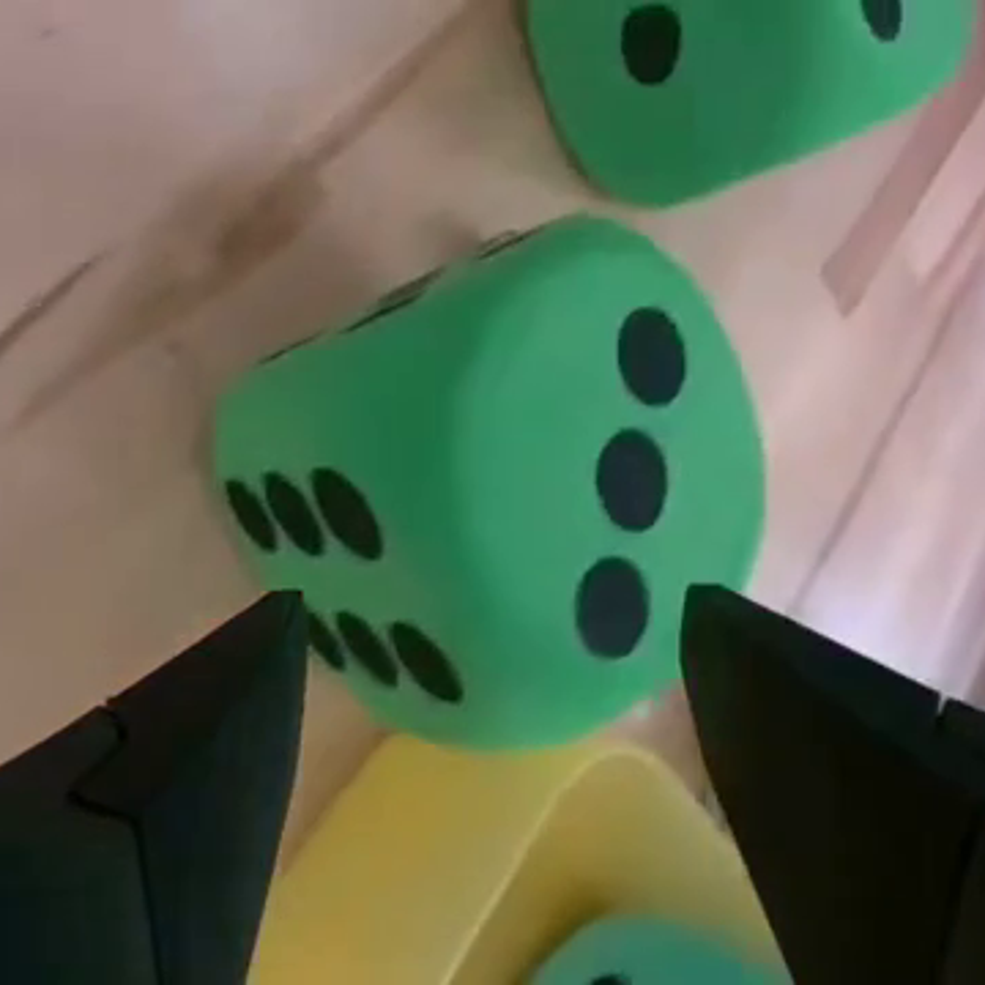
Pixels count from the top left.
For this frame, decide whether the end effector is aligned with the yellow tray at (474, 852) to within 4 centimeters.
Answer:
No
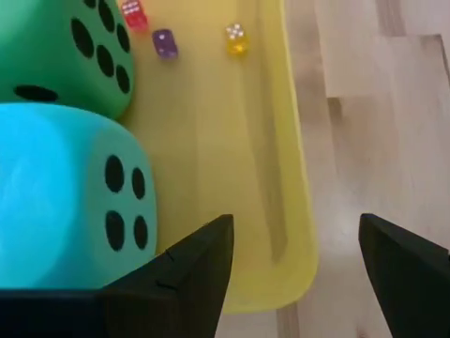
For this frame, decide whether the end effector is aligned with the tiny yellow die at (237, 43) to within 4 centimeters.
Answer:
No
